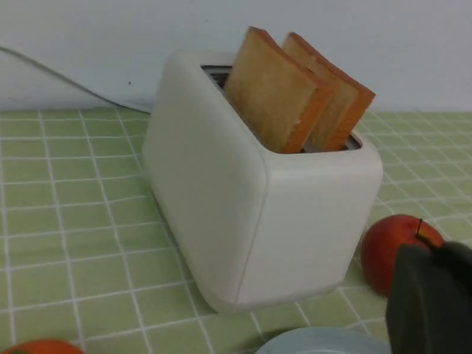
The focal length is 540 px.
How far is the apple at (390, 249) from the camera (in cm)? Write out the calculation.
Real span ≈ 7.9 cm
Edges: (364, 275), (422, 220)
Apparent span = √((422 − 364)² + (275 − 220)²) = 80 px
Distance = focal length × real span ÷ apparent span = 540 × 7.9 ÷ 80 = 53.3 cm
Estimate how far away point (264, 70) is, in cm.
45.9
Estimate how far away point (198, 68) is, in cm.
49.7
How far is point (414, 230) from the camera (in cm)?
51.7
